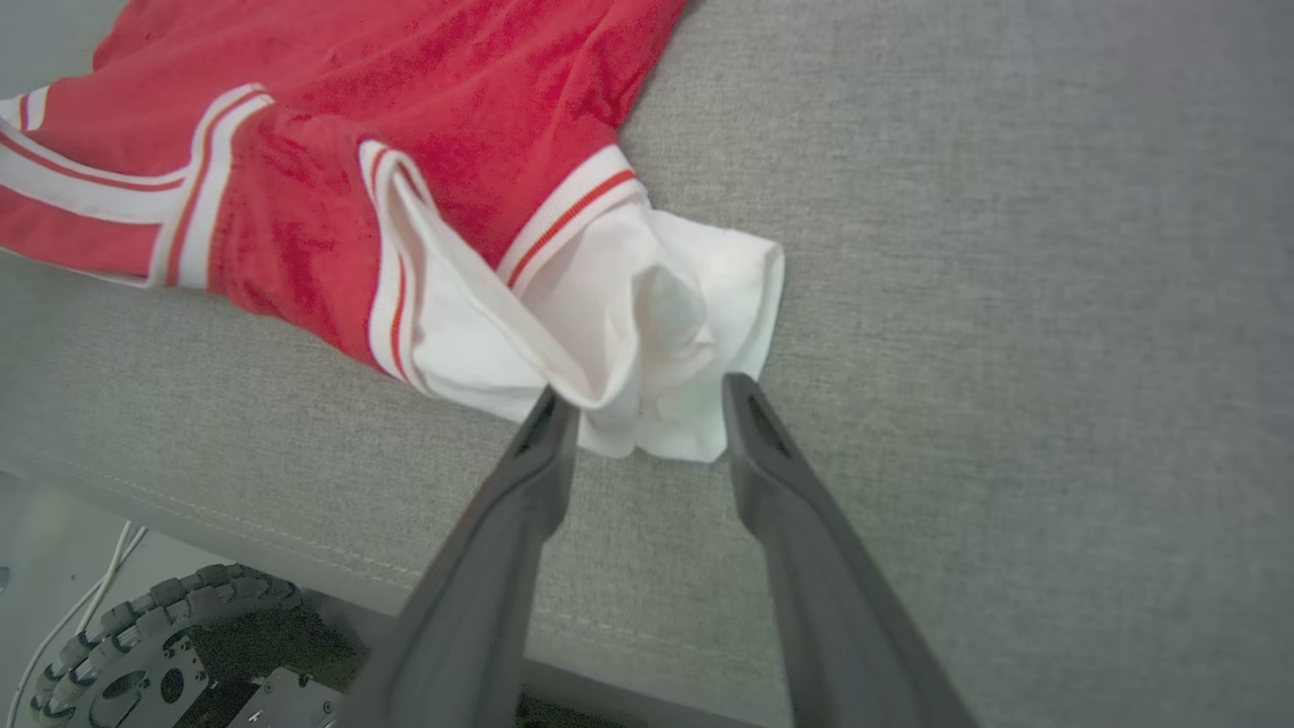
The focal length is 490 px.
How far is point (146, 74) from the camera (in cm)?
21.6
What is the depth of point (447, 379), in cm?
13.2
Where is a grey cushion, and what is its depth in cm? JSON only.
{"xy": [1008, 160], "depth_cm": 13.2}
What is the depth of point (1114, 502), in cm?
11.0
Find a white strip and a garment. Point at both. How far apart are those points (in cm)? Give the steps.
White strip: at (195, 254), depth ≈ 16.4 cm
Garment: at (344, 163), depth ≈ 13.9 cm
Difference in the image plane ≈ 7.1 cm
Depth difference = 16.4 - 13.9 = 2.5 cm
Straight-line distance = √(difference in the image plane² + depth difference²) = √(7.1² + 2.5²) = 7.5 cm
